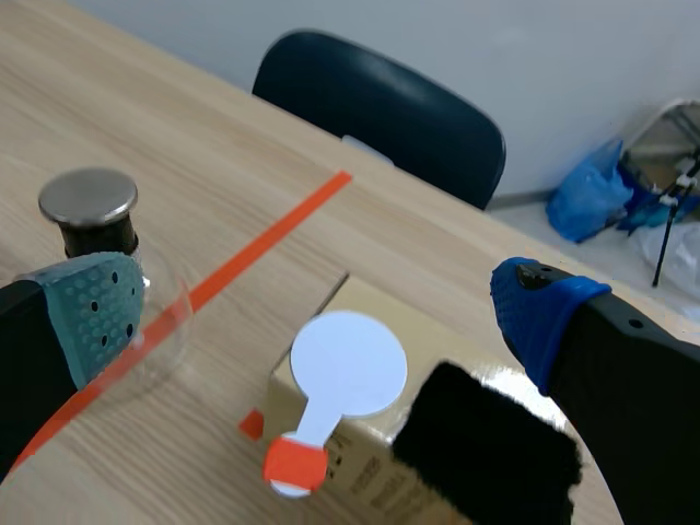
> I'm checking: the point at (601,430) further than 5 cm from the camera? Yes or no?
Yes
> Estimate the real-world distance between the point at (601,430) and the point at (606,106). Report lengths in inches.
73.8
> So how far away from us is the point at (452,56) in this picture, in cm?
122.1
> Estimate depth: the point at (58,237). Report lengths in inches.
16.4
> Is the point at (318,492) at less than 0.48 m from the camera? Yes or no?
Yes
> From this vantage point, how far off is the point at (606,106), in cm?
160.0
